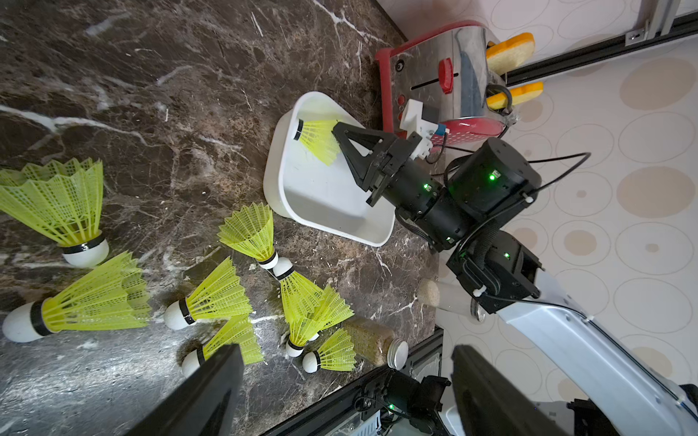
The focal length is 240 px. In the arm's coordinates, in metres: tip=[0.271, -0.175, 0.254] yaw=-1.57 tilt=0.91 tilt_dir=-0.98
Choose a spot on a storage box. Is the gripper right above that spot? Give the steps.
Storage box: at (324, 196)
Where the gripper would land: (179, 266)
Offset right in the picture ~ 0.205 m
Offset up in the picture ~ 0.081 m
Picture right, in the arm's axes = (cos(yaw), sin(yaw)) = (cos(-1.57), sin(-1.57)) = (0.001, -1.000)
Picture up, in the arm's axes = (-sin(yaw), cos(yaw)) = (1.000, 0.001)
Move = offset right * picture right + offset up * picture up = 0.205 * (0.001, -1.000) + 0.081 * (1.000, 0.001) = (0.081, -0.205) m
New position = tip + move = (0.271, -0.175) + (0.081, -0.205) = (0.352, -0.380) m
Distance to move = sqrt(0.081**2 + (-0.205)**2) = 0.220 m
Lined up (within 0.02 m)? 0.220 >= 0.02, so no
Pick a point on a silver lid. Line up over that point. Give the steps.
Silver lid: at (398, 355)
Where the gripper would land: (179, 266)
Offset right in the picture ~ 0.263 m
Offset up in the picture ~ -0.154 m
Picture right, in the arm's axes = (cos(yaw), sin(yaw)) = (cos(-1.57), sin(-1.57)) = (0.001, -1.000)
Picture up, in the arm's axes = (-sin(yaw), cos(yaw)) = (1.000, 0.001)
Move = offset right * picture right + offset up * picture up = 0.263 * (0.001, -1.000) + (-0.154) * (1.000, 0.001) = (-0.154, -0.263) m
New position = tip + move = (0.271, -0.175) + (-0.154, -0.263) = (0.117, -0.438) m
Distance to move = sqrt((-0.154)**2 + (-0.263)**2) = 0.305 m
Already lined up (within 0.02 m)? 0.305 >= 0.02, so no
